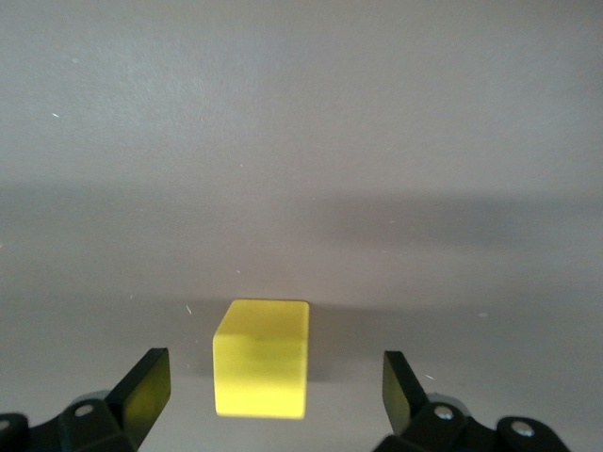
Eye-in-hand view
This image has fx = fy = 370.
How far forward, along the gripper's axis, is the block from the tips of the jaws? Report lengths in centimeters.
2.8 cm from the fingertips.
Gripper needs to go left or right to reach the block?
Confirmed: left.
